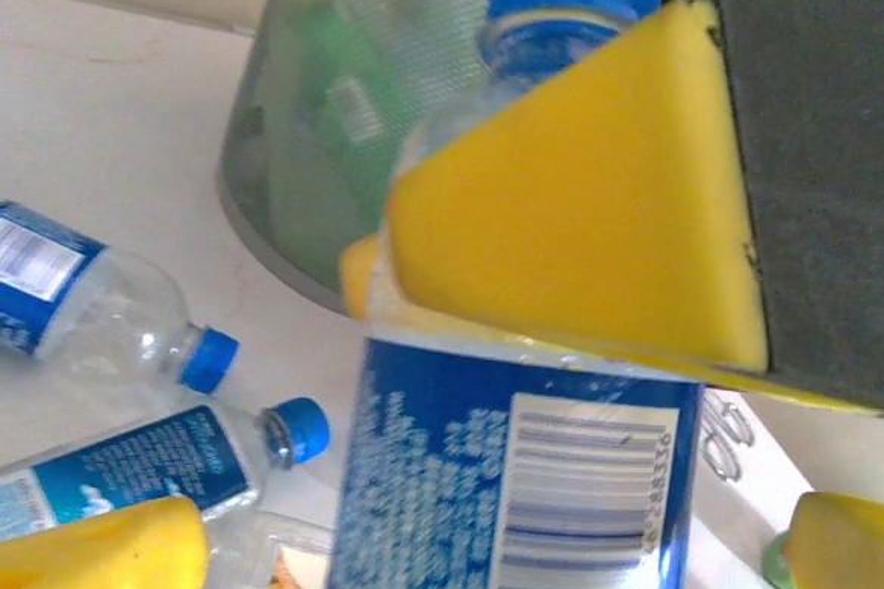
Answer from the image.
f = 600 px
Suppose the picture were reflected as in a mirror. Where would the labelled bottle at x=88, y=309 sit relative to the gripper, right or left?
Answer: Right
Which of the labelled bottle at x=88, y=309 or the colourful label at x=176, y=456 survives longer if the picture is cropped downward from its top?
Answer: The colourful label
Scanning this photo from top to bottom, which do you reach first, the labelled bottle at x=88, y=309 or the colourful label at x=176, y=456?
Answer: The labelled bottle
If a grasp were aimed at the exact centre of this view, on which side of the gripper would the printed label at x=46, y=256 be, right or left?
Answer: Left
